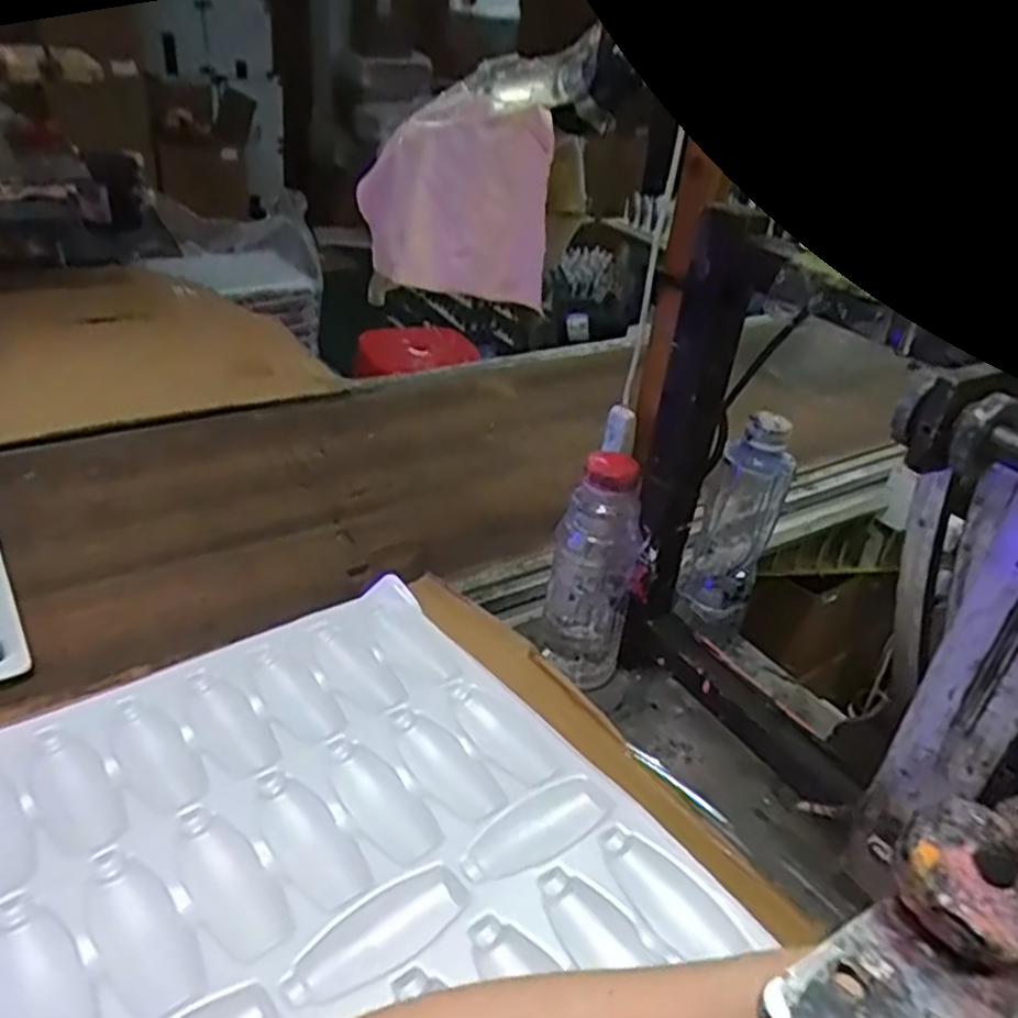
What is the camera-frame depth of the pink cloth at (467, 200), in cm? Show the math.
Edges: (453, 91), (453, 294)
Real size across the view ≈ 13.4 cm
Size in pixels = 294 - 91 = 203 px
Focal length ≈ 840 px
Distance = focal length · real size / size in pixels = 840 · 13.4 / 203 = 55.4 cm
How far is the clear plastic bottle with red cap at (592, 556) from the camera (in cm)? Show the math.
Edges: (620, 452), (573, 684)
Real size across the view ≈ 18.2 cm
Size in pixels = √((620 - 573)² + (684 - 452)²) = 237 px
Distance = focal length · real size / size in pixels = 840 · 18.2 / 237 = 64.5 cm
